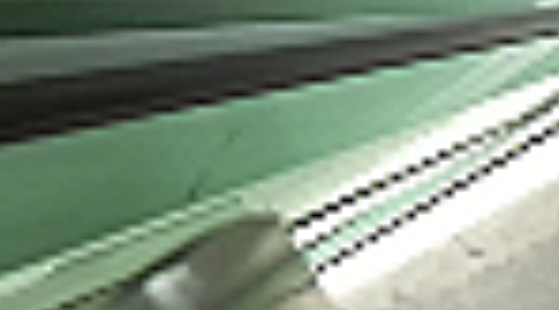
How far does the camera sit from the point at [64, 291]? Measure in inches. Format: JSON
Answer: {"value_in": 6.2}
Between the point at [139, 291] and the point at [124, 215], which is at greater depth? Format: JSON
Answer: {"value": "point at [124, 215]"}
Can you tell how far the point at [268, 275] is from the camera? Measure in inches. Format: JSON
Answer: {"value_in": 4.8}
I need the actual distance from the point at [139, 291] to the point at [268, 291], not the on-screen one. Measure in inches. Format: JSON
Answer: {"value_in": 0.9}
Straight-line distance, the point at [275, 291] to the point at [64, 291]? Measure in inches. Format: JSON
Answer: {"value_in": 2.5}
